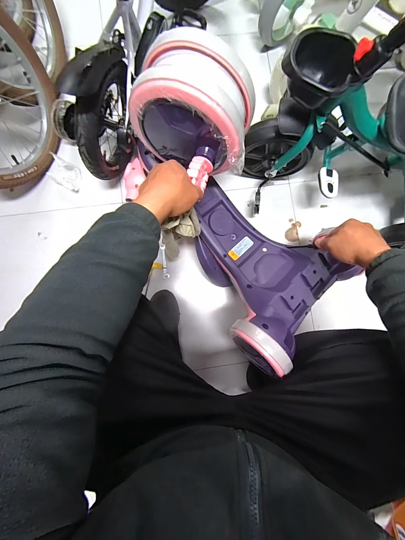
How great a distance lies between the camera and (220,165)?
44.4cm

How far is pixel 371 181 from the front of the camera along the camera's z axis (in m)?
0.810

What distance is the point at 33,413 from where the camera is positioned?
17.9 centimetres

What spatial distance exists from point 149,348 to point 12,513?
207 millimetres

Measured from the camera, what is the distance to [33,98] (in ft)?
2.078

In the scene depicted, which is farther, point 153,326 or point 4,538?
point 153,326

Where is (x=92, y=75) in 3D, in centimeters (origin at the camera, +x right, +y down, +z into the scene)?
(-22.5, -39.6, 45.3)

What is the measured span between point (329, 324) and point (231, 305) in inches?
13.63

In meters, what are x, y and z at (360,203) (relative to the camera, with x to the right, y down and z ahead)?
(0.584, -0.244, 0.821)

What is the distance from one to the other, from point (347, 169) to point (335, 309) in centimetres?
50.1

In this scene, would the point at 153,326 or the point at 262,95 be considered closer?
the point at 153,326

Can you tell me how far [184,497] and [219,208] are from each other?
1.804ft

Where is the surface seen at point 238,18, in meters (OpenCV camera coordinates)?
(0.130, -0.898, 0.795)

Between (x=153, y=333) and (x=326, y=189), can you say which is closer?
(x=153, y=333)

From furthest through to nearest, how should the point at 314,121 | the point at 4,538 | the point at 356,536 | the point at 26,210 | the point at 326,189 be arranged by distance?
the point at 26,210 > the point at 326,189 > the point at 314,121 > the point at 356,536 > the point at 4,538

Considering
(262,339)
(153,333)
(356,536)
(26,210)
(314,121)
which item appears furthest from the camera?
(26,210)

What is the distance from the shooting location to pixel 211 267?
0.640 meters

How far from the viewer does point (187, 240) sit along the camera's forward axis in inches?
29.95

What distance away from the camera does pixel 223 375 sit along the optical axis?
76.8 cm

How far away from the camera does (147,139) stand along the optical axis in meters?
0.449

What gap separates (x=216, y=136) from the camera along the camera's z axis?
380 mm

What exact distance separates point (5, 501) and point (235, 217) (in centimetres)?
59.7

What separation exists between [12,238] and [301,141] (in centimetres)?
97.2
